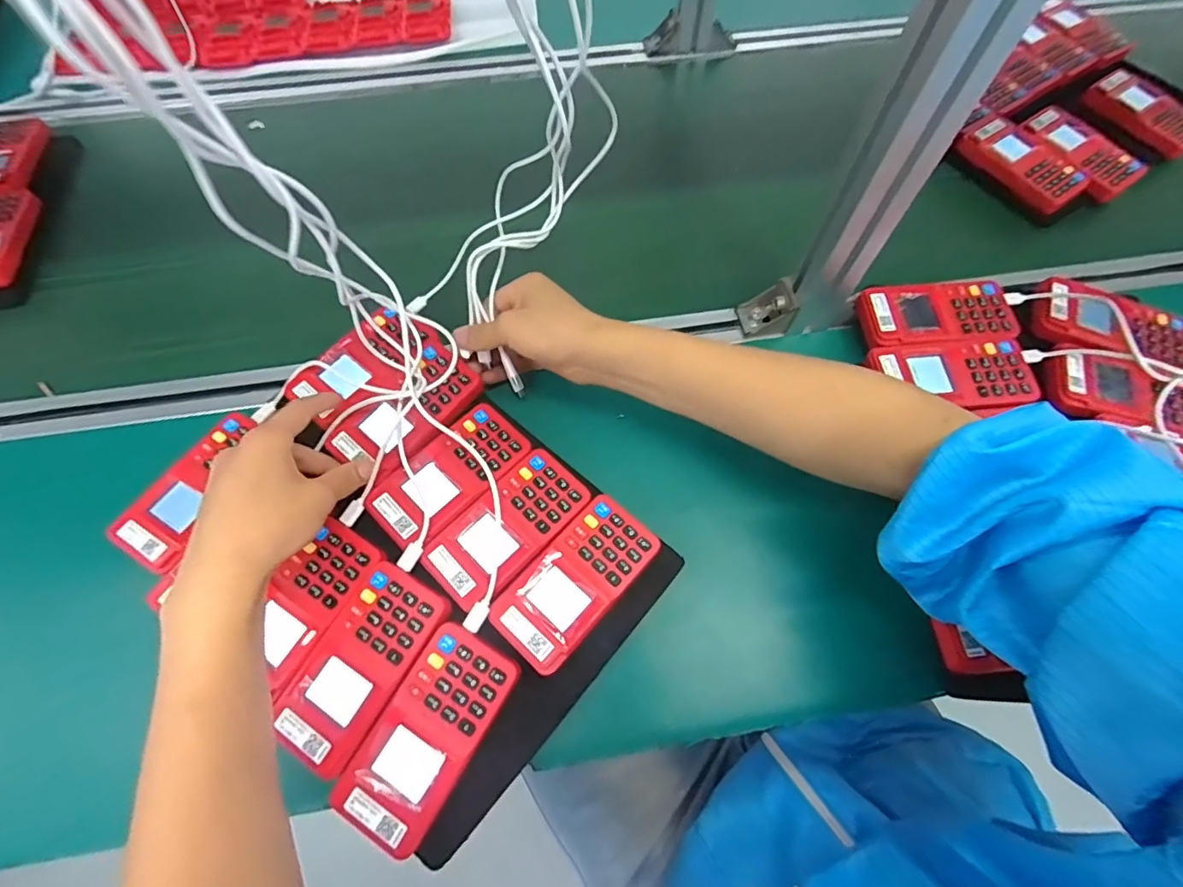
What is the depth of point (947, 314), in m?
0.436
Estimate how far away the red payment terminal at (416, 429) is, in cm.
40.5
